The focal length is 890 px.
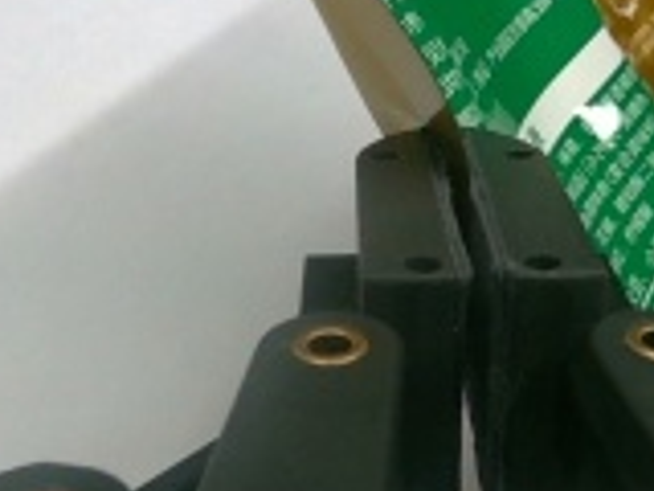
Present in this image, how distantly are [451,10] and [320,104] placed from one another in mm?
181

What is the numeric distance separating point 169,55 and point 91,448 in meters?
0.166

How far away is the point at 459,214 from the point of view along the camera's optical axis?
0.107 m

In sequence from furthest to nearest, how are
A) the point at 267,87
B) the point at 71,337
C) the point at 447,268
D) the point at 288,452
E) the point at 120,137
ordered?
the point at 267,87, the point at 120,137, the point at 71,337, the point at 447,268, the point at 288,452

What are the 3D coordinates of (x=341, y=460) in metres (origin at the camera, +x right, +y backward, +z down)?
(0.001, -0.063, 0.015)

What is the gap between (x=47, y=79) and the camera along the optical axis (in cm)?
29.6

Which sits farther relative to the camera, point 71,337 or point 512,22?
point 71,337

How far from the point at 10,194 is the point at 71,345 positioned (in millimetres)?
61

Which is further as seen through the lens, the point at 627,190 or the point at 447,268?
the point at 627,190

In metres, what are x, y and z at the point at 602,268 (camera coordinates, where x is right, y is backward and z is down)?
(0.026, -0.082, 0.002)

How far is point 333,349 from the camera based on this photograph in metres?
0.078

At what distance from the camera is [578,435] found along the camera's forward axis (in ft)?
0.275

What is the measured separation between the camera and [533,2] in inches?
5.69

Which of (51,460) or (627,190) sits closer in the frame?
(627,190)

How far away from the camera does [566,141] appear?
142mm

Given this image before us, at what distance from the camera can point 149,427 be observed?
19.6cm

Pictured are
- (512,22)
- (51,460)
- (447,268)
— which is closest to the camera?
(447,268)

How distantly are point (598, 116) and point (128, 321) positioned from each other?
12.4 cm

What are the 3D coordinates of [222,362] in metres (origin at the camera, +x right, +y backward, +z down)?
(-0.024, -0.211, 0.027)

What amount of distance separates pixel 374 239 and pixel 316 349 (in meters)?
0.017

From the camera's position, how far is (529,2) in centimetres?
14.4

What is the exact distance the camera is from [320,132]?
28.9 centimetres

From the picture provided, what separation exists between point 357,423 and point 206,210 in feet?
0.627
